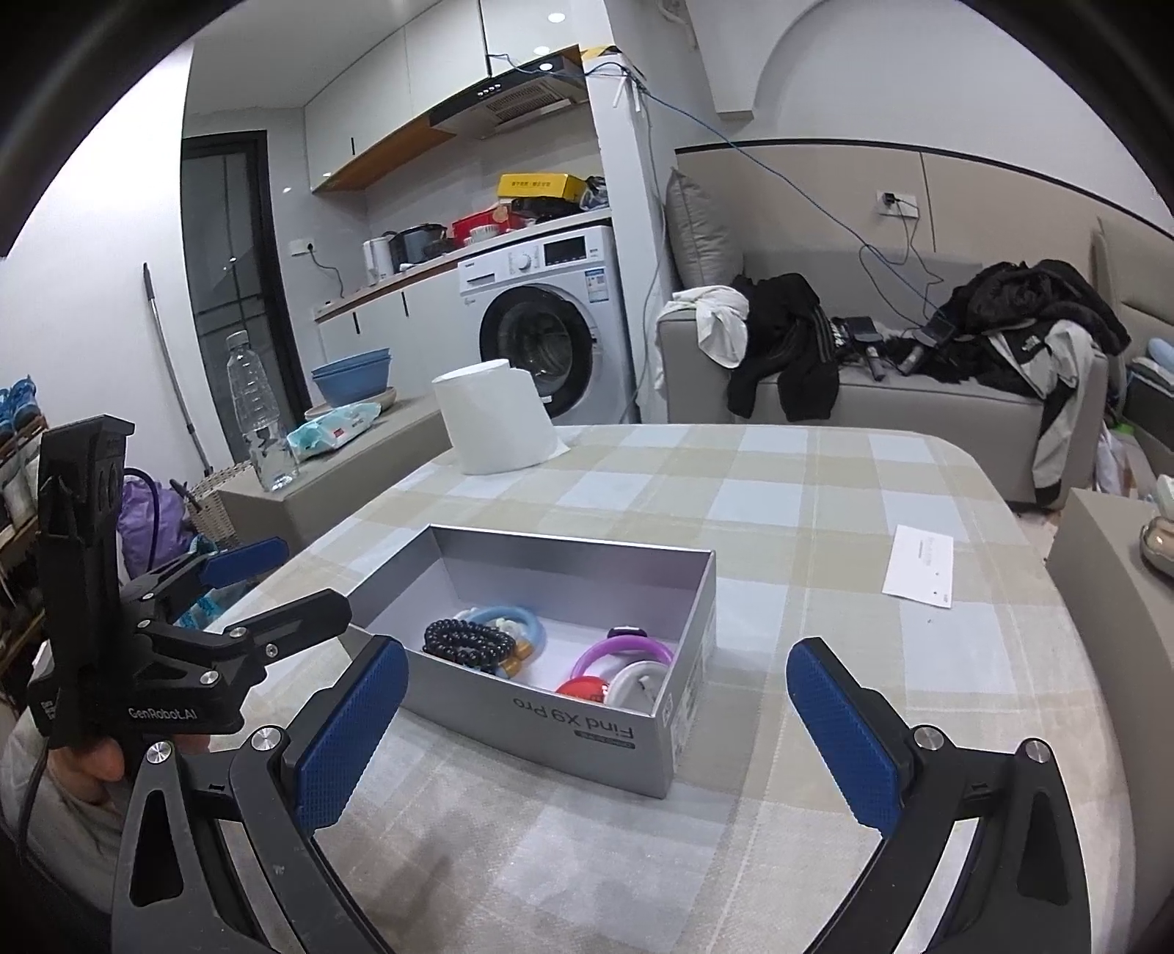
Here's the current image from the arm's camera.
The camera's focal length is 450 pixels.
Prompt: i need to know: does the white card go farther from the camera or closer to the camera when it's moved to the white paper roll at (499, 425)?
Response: Farther.

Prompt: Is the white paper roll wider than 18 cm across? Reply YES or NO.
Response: NO.

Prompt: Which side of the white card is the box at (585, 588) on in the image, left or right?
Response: Left.

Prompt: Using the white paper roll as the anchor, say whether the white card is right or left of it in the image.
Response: Right.

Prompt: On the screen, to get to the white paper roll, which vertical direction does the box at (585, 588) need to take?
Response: Up.

